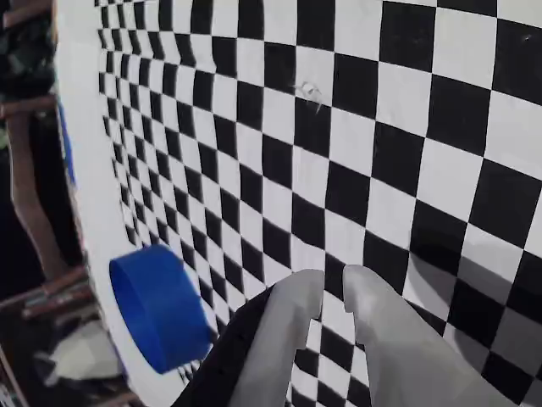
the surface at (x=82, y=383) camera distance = 125.1 cm.
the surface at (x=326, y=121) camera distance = 16.5 cm.
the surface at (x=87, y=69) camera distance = 38.1 cm.
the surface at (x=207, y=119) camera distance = 22.8 cm.
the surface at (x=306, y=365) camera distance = 22.8 cm.
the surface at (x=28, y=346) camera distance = 116.0 cm.
